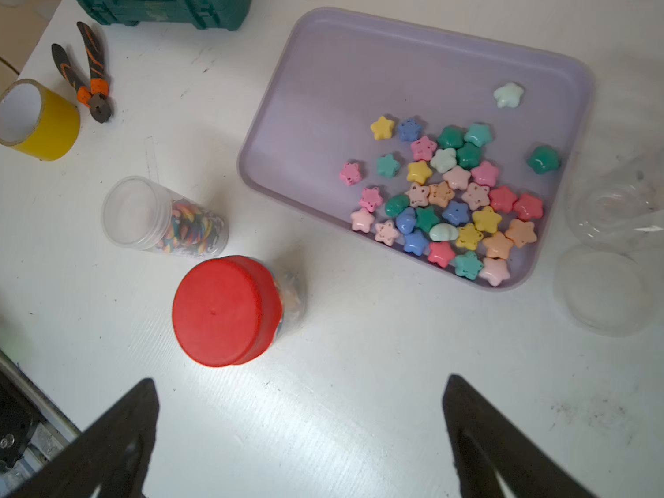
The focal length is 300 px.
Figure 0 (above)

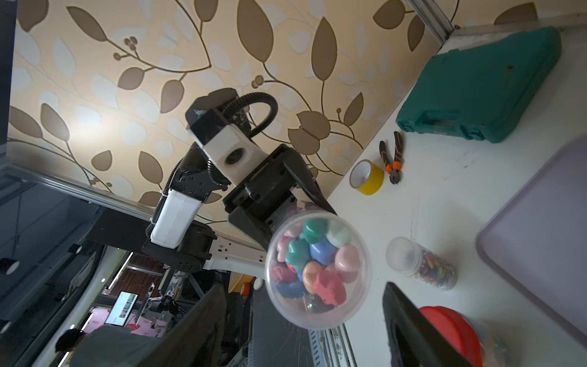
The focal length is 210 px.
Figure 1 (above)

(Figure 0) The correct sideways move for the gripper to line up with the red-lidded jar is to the left.
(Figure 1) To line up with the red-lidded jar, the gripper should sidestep right.
